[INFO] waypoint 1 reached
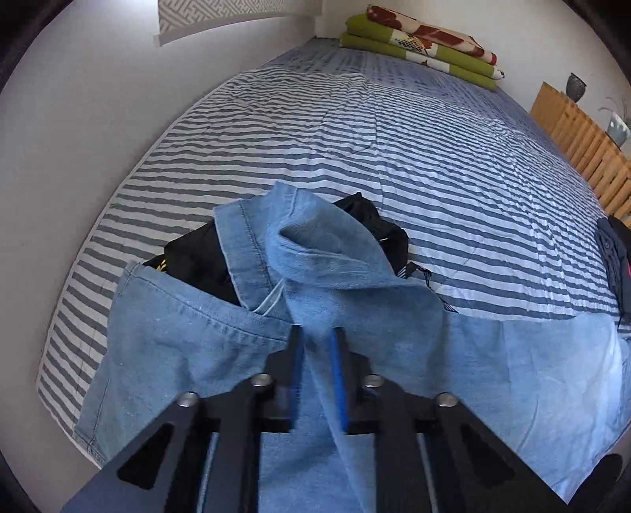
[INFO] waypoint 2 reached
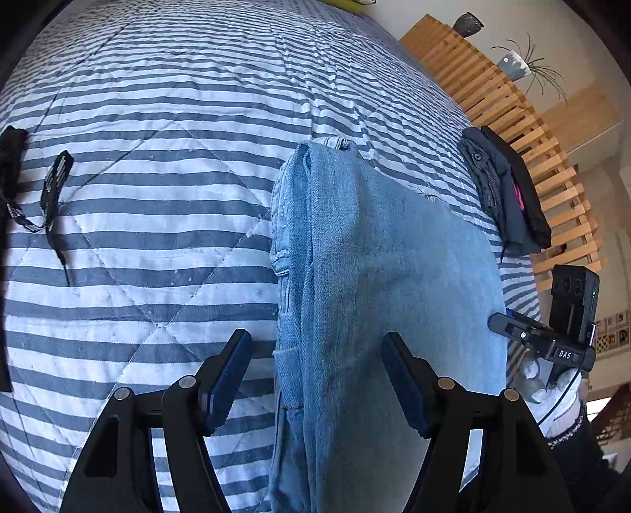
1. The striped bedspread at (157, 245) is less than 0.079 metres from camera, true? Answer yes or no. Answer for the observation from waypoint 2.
No.
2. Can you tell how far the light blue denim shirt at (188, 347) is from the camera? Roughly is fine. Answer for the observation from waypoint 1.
0.17 metres.
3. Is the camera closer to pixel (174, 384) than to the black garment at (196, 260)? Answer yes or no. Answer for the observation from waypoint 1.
Yes.
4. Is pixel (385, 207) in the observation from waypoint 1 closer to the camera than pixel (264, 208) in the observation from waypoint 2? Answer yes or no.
No.
